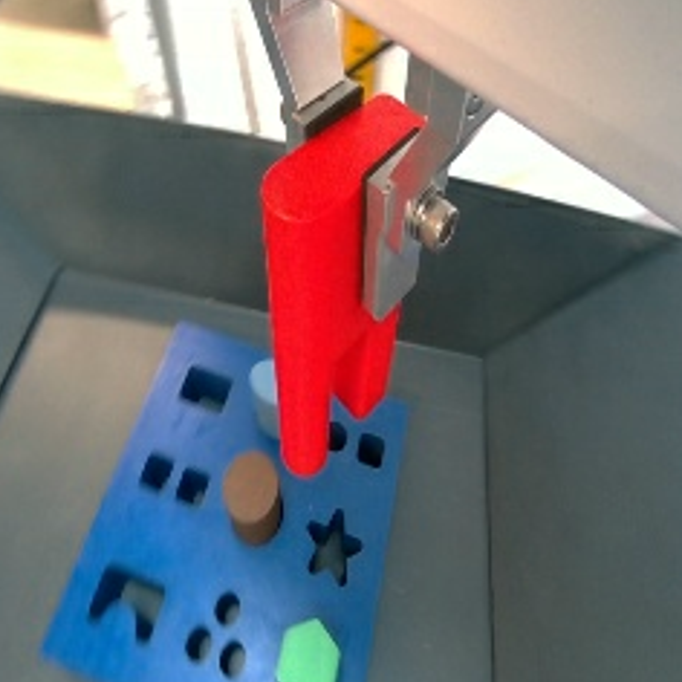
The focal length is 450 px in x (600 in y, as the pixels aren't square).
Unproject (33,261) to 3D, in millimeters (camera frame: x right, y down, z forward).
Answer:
(-338, -65, 487)

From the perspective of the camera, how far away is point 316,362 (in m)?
0.149

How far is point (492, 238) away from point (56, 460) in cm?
44.2

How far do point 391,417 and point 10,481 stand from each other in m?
0.355

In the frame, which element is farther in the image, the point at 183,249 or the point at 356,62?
the point at 183,249

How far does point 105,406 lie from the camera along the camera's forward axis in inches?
17.60

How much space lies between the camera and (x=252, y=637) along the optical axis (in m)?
0.330

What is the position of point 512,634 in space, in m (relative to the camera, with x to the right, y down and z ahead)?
(0.143, 0.184, 0.373)

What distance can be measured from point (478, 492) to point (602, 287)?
7.43 inches

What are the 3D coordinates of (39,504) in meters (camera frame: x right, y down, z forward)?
(-0.276, 0.112, 0.403)

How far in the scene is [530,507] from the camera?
402 mm

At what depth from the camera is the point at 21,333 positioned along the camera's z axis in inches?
18.29

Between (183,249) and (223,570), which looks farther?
(183,249)

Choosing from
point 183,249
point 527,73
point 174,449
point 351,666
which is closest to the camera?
point 527,73

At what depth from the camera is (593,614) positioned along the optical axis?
33.6 cm

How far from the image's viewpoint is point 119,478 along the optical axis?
0.369 metres

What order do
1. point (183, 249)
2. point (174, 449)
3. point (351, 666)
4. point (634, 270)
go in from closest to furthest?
point (351, 666) < point (174, 449) < point (634, 270) < point (183, 249)

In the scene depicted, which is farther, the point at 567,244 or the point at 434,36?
the point at 567,244

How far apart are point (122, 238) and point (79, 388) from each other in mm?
126

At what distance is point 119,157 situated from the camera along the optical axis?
0.430 meters

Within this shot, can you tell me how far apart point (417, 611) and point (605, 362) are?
235 millimetres

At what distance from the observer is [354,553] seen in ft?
1.267

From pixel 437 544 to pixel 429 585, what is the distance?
2.9 cm
